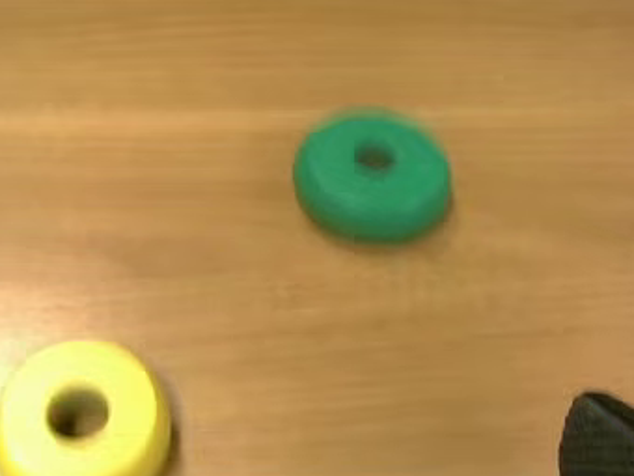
What's the distance between the point at (349, 357) and the point at (616, 92)?
Options: 195 mm | 92 mm

195 mm

Is the distance from the camera to the point at (426, 135) smaller than the distance from the camera to the point at (349, 357)?
Options: Yes | No

No

Which is farther from the spot the photo was taken from, the point at (420, 68) or the point at (347, 346)?
Options: the point at (420, 68) | the point at (347, 346)

the point at (420, 68)

Please tell me the depth of the point at (435, 43) as seen from the camera.
Options: 358 mm | 167 mm

358 mm

How far does the point at (616, 92) lie from the point of view of this shot?
Options: 181 mm | 348 mm | 95 mm

348 mm

Estimate the distance from the camera to the point at (338, 103).
Options: 321 mm | 171 mm | 601 mm | 91 mm

321 mm

